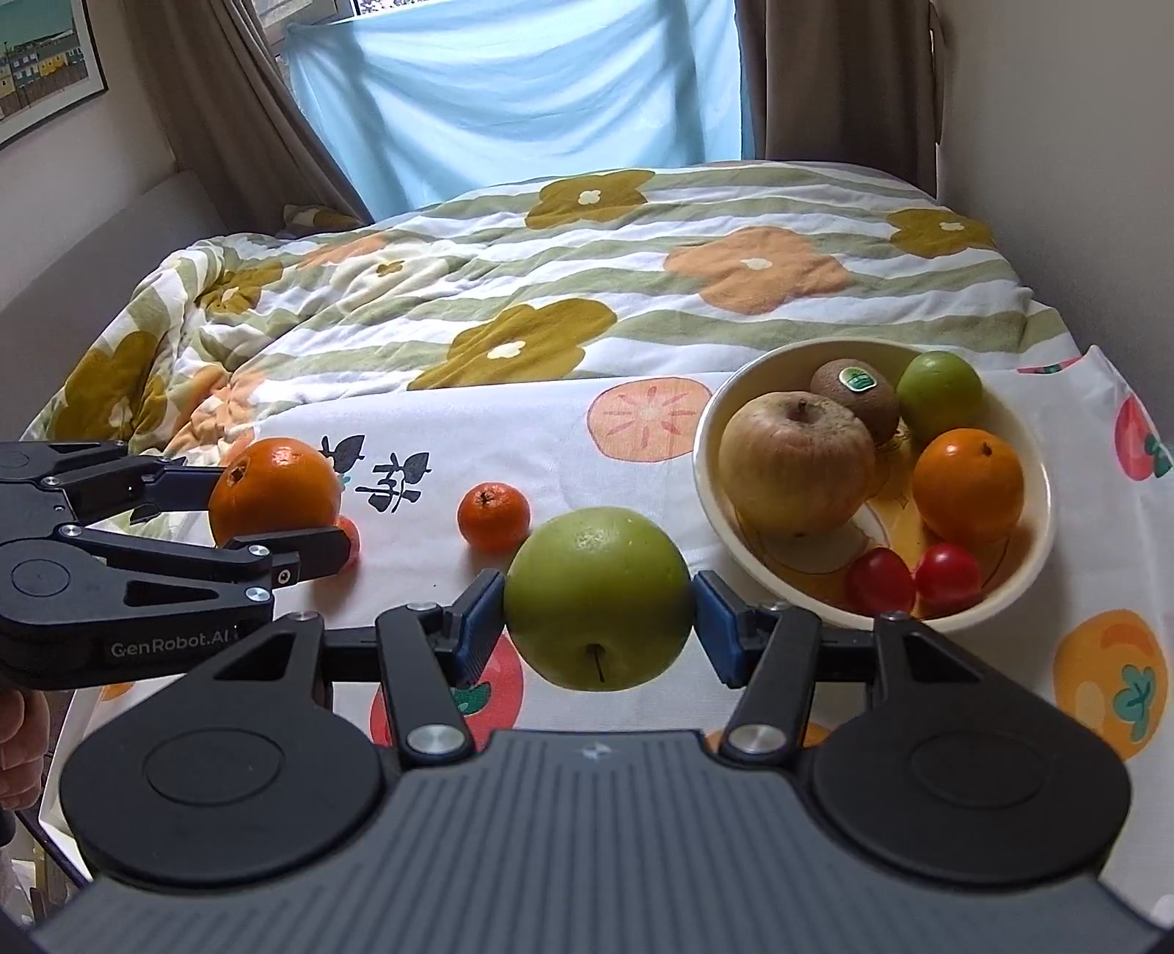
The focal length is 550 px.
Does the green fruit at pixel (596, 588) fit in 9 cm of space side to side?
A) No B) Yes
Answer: B
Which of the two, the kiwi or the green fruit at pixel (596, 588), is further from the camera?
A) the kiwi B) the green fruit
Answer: A
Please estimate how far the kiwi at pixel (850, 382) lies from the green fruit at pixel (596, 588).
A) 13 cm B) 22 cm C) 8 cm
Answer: B
